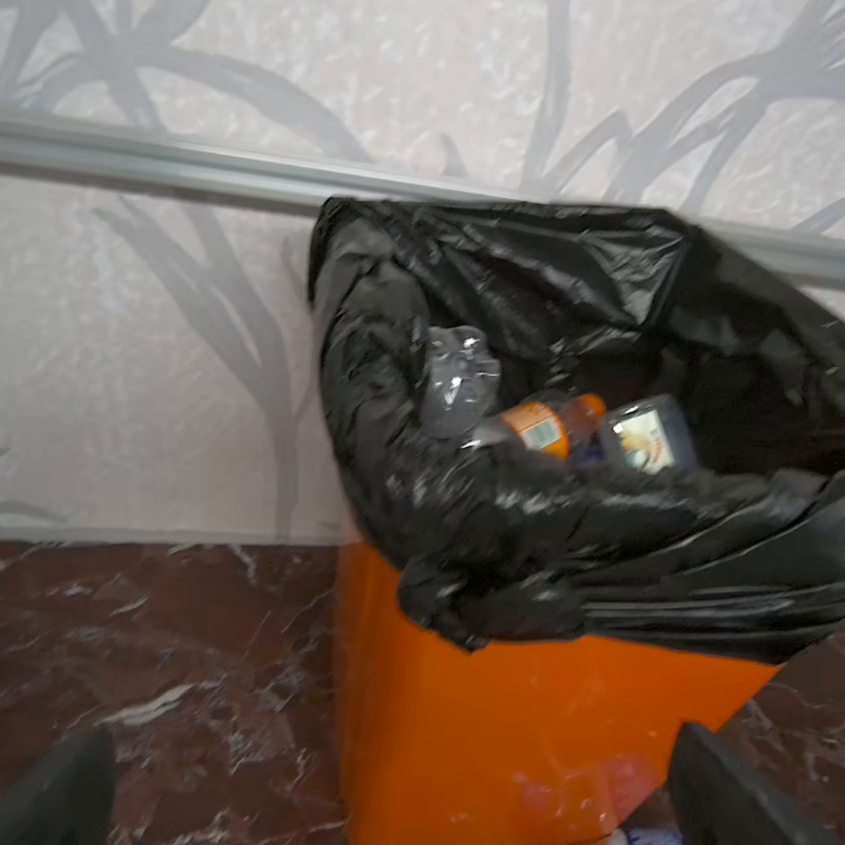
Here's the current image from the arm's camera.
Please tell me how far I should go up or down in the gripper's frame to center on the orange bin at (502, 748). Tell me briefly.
Move the gripper 212 millimetres down.
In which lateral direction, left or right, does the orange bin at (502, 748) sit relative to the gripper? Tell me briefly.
The orange bin at (502, 748) lies to the gripper's right.
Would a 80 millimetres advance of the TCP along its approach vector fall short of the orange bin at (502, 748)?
yes
